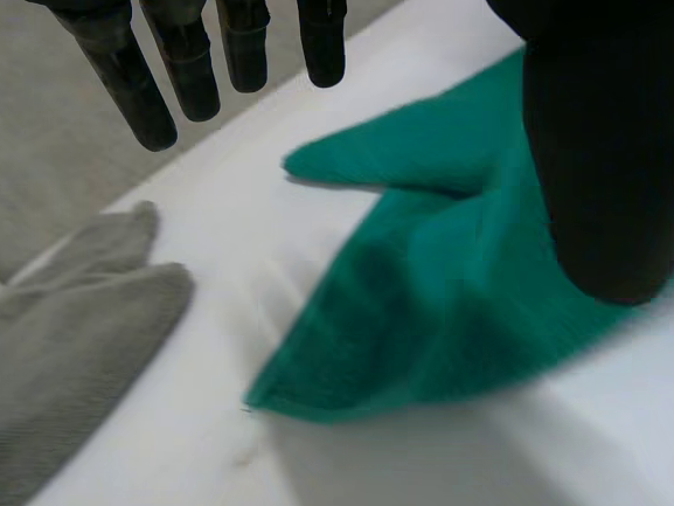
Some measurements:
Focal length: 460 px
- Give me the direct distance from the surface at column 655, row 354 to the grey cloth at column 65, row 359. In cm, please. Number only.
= 31.2
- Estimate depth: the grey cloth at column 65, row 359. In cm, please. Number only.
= 28.8
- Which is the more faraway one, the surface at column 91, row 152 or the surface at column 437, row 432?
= surface at column 91, row 152
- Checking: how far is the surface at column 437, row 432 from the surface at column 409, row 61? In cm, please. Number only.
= 41.7
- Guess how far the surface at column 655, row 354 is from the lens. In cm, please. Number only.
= 15.5
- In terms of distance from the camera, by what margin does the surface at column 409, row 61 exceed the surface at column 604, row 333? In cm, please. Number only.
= 31.6
